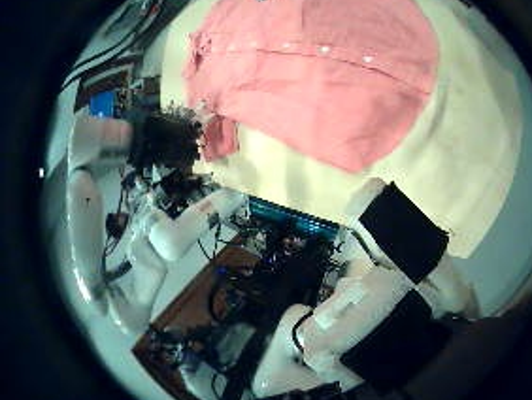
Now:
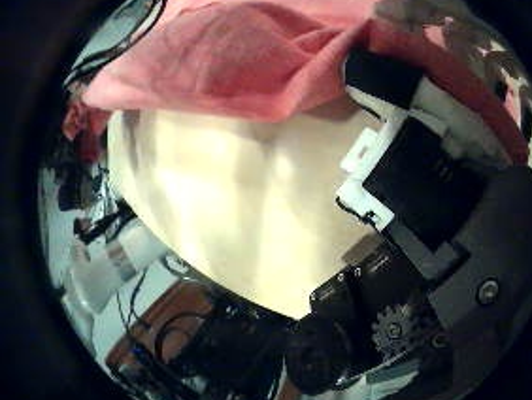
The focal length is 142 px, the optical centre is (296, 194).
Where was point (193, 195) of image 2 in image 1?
[288, 156]
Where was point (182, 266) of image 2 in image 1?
[247, 218]
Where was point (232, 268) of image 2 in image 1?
[303, 192]
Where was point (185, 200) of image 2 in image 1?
[281, 159]
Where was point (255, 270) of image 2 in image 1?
[316, 189]
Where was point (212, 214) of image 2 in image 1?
[298, 163]
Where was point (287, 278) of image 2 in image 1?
[331, 189]
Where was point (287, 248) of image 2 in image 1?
[332, 172]
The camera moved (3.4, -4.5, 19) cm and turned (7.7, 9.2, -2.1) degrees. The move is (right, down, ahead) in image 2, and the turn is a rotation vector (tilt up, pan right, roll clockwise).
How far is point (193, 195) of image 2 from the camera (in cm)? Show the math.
In image 1: (288, 156)
Lens distortion: too large to triangulate
Depth by eye ≈ 11.9 cm
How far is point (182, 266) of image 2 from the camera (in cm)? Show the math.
In image 1: (247, 218)
Lens distortion: too large to triangulate
Depth by eye ≈ 29.7 cm
